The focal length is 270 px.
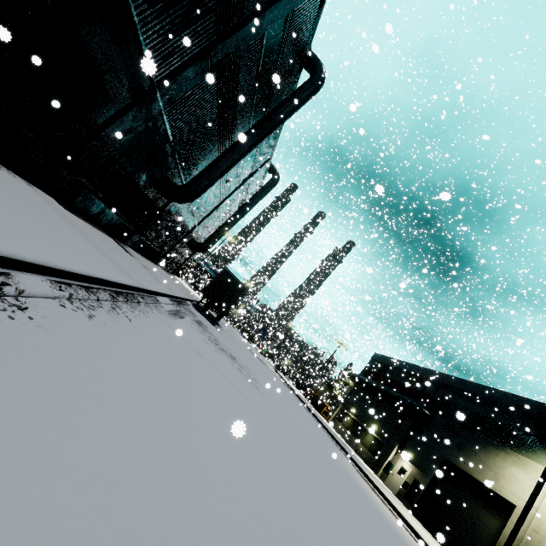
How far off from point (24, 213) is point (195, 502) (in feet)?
18.2

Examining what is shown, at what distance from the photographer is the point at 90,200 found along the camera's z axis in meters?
11.1

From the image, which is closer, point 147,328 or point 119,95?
point 147,328

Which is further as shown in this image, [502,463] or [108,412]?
[502,463]

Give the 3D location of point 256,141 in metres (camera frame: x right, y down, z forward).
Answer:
(-0.94, -7.42, 15.37)

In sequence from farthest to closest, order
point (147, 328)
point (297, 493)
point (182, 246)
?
1. point (182, 246)
2. point (147, 328)
3. point (297, 493)

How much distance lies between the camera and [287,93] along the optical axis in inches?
730

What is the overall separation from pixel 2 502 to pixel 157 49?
423 inches

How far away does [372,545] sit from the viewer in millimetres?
6035

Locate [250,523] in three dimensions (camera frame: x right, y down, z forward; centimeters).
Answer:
(-25, 275, 299)

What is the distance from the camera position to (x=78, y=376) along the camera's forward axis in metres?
2.77

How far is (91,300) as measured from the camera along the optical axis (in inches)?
191

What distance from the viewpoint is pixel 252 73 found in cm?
1332

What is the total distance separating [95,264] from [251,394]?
21.7ft

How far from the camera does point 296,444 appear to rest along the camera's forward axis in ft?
28.1

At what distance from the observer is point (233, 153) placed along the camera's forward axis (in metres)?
14.9

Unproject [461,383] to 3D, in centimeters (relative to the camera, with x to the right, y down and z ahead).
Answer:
(1617, 950, 2347)

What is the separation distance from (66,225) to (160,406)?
19.8ft

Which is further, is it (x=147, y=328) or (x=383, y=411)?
(x=383, y=411)

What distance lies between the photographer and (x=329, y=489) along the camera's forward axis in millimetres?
7230

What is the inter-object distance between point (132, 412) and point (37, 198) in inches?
280

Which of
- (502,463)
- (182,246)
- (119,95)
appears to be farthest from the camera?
(182,246)

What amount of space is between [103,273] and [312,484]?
21.9 ft
